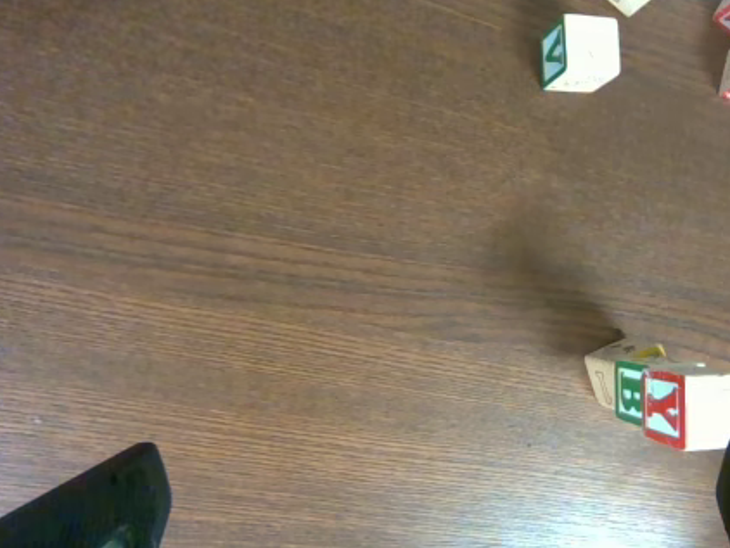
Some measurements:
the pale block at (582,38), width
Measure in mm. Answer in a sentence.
For the pale block at (582,38), the width is 39 mm.
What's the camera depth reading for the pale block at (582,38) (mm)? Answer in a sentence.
Along the camera's viewing axis, the pale block at (582,38) is 286 mm out.
